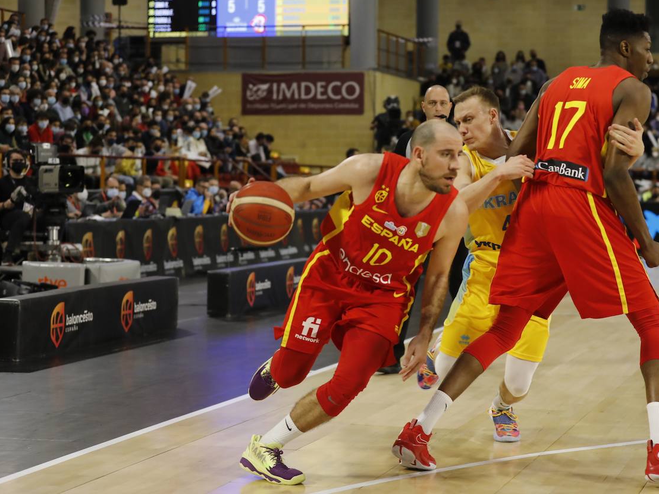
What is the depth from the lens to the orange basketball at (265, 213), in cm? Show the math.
Edges: (228, 214), (294, 214)
Real size across the line of sight ≈ 28.2 cm
Size in pixels = 294 - 228 = 66 px
Focal length ≈ 1030 px
Depth = focal length × real size / size in pixels = 1030 × 28.2 / 66 = 440.1 cm
